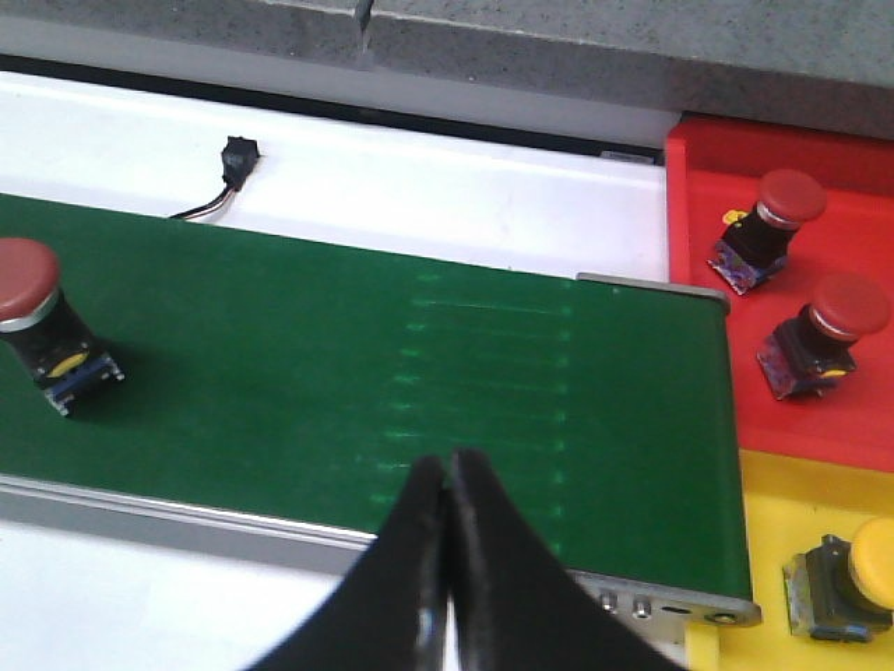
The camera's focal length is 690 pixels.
How far from the camera would you say the green conveyor belt at (294, 366) is? In m, please. No need to be exact.
0.32 meters.
What forward distance along the approach axis separates the fingertips from the yellow tray at (799, 499)? In m, please. No need to be exact.
0.21 meters.
Is the gripper going to be short of the red tray at (718, 157) even after moving 0.6 meters in the direction it points? Yes or no?
No.
